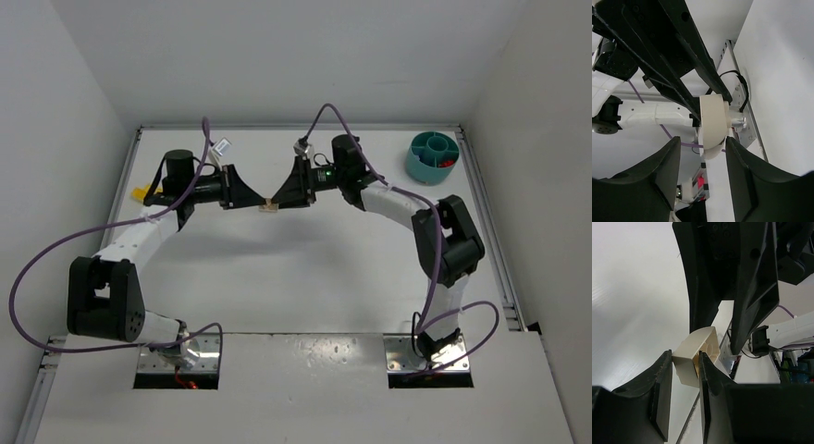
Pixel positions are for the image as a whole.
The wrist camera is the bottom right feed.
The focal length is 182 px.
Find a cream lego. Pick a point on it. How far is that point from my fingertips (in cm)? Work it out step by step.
Where the fingertips would meet: pixel (685, 355), depth ≈ 14.9 cm
Cream lego: pixel (693, 359), depth ≈ 13.4 cm
Ahead = object depth − fingertip depth = 13.4 − 14.9 = -1.5 cm
Right of the fingertips ≈ 0.6 cm
Down from the fingertips ≈ 0.1 cm
Distance = √(ahead² + right² + down²) = √((-1.5)² + 0.6² + 0.1²) = 1.6 cm
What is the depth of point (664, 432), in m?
0.103
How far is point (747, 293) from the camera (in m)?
0.146
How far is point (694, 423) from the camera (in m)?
0.447
